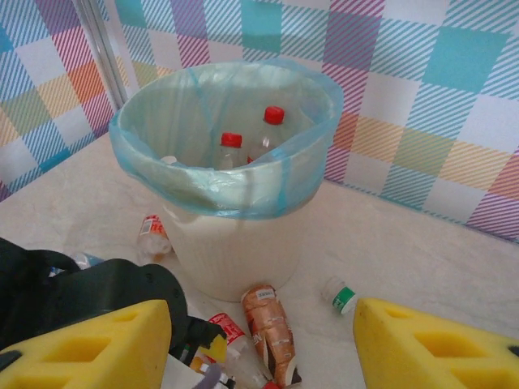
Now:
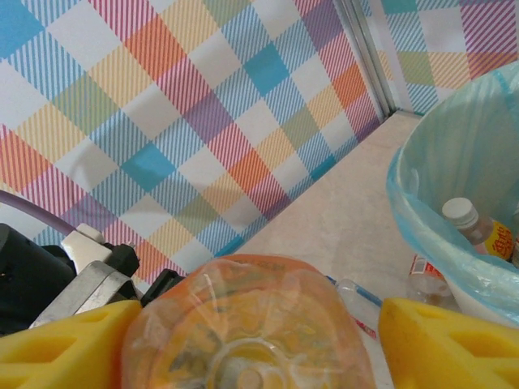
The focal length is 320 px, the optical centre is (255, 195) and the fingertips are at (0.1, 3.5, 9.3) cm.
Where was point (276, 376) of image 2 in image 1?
out of view
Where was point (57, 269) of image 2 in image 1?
out of view
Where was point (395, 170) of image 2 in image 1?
[117, 119]
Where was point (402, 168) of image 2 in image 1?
[123, 119]
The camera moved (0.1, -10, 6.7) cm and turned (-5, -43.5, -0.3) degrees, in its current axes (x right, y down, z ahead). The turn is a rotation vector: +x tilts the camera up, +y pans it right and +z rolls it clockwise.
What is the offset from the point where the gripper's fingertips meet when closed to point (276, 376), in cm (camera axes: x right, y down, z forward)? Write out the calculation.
Match in image 1: out of view, so can't triangulate
Depth by eye ≈ 7.5 cm
Right of the camera = (x - centre x) × depth / focal length = (276 - 255) × 7.5 / 320 = 0.5 cm
Down from the camera = (y - centre y) × depth / focal length = (376 - 195) × 7.5 / 320 = 4.2 cm
From the fingertips = (right, down, depth) - fingertips = (0.5, 4.2, 7.5) - (0.1, 3.5, 9.3) = (0.4, 0.7, -1.8) cm
Between the fingers? yes
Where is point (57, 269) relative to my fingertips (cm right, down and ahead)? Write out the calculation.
Match in image 1: out of view, so can't triangulate
Depth by eye ≈ 23.7 cm
Right of the camera ≈ -14.9 cm
Down from the camera ≈ 5.5 cm
From the fingertips = (right, down, depth) - fingertips = (-14.9, 5.5, 23.7) - (0.1, 3.5, 9.3) = (-15.0, 2.0, 14.4) cm
Between the fingers? no
